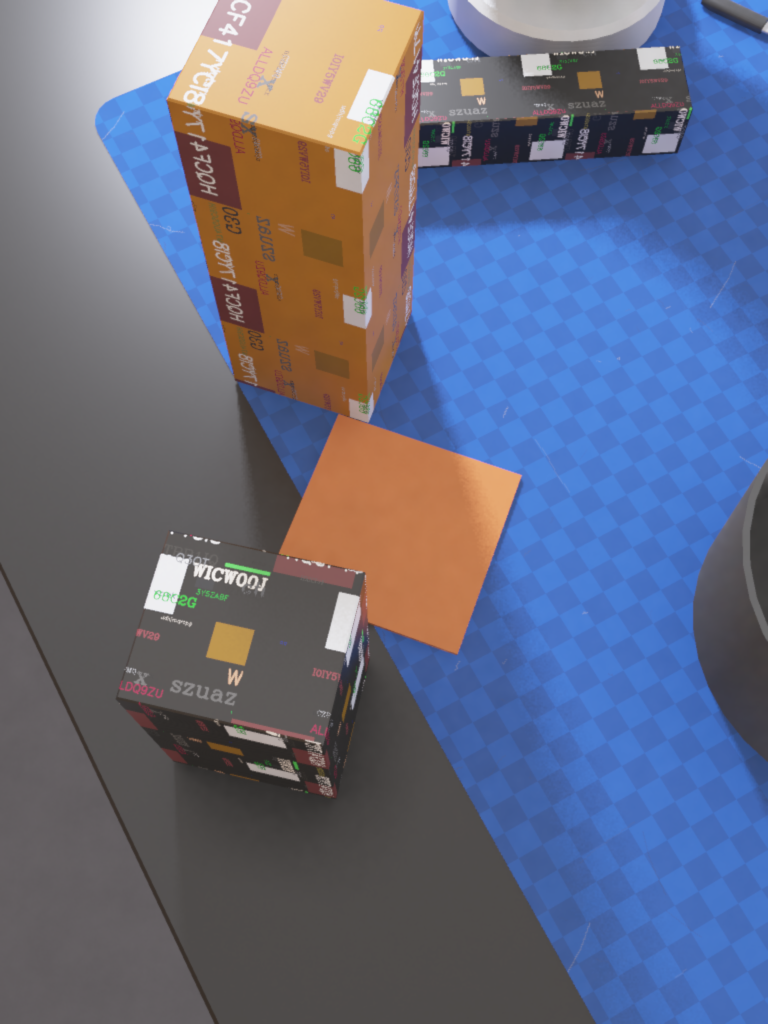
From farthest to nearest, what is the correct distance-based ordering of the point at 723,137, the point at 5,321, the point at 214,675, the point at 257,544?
1. the point at 723,137
2. the point at 5,321
3. the point at 257,544
4. the point at 214,675

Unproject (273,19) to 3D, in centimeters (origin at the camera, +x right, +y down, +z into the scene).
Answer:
(-4.1, -18.1, 43.9)

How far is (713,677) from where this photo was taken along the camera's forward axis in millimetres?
552

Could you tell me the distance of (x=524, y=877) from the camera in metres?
0.531

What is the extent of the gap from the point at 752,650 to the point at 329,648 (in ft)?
0.594

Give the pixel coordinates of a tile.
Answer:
(404, 527)

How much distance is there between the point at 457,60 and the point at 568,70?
6.1 cm

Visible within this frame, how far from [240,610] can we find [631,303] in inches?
12.22

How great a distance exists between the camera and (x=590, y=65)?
65.3 cm

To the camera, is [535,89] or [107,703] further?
[535,89]

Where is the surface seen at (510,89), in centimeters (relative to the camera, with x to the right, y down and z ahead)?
(6.9, -22.9, 64.7)

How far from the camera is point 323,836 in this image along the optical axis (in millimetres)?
538

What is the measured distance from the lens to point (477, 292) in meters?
0.644

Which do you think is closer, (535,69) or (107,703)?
(107,703)

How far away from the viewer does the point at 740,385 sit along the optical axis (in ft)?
2.043

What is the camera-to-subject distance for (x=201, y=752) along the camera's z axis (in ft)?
1.653

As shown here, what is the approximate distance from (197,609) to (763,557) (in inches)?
11.47

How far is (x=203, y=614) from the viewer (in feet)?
1.450
